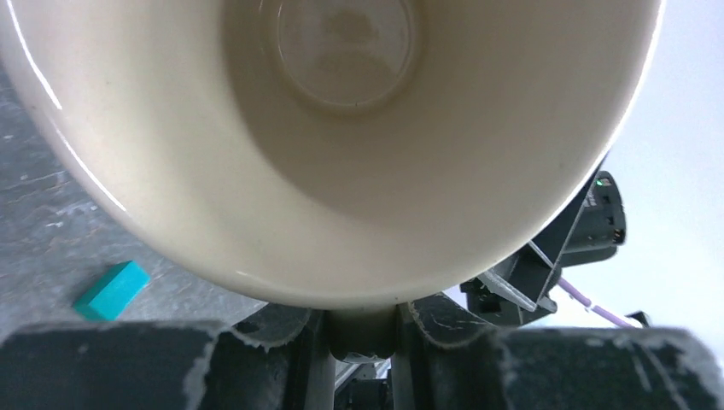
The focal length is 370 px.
How far back is point [155, 265] relative to point [530, 131], as seen by the camera in millimetres? Digits only.
282
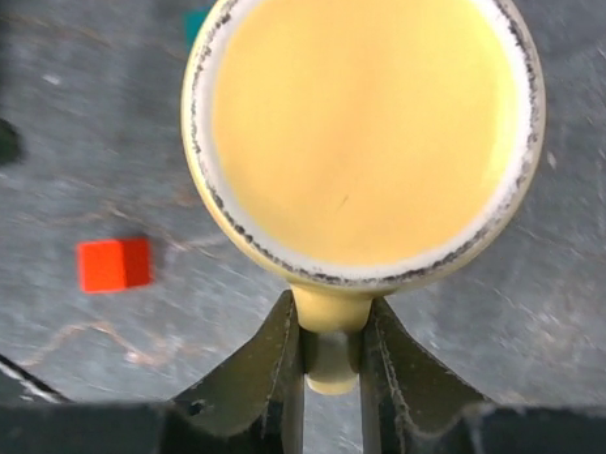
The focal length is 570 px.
How far back is point [190, 376] relative to point [282, 90], as seen by the camera in millimetres? Digits only.
212
